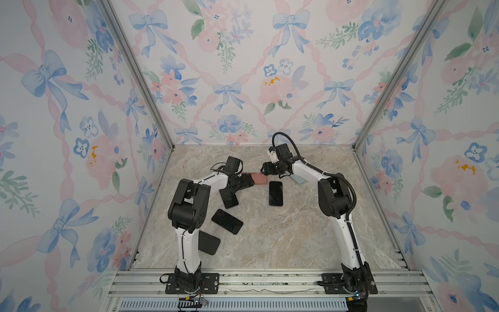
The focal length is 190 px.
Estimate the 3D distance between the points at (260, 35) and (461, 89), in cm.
73.5
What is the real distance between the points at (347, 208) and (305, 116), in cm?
63.3
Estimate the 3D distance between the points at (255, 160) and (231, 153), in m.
0.16
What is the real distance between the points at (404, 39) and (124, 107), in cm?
121.1
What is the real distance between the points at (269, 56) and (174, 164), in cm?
77.3
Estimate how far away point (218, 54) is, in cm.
85.7
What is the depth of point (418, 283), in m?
0.77
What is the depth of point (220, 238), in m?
0.87
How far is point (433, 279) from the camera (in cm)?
74.1
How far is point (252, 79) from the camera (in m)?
0.94
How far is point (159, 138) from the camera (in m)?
1.16
